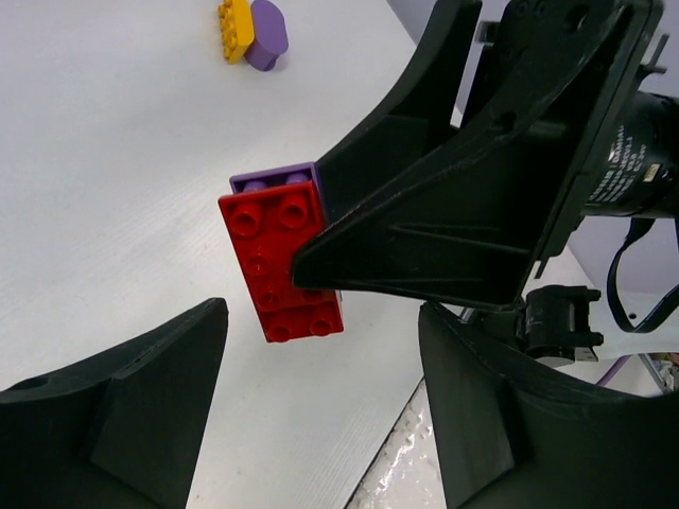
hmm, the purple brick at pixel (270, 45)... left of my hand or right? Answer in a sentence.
The purple brick at pixel (270, 45) lies to the gripper's left.
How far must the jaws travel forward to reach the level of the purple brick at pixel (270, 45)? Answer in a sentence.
The forward offset of the purple brick at pixel (270, 45) from the gripper's fingertips along the gripper's axis is 352 millimetres.
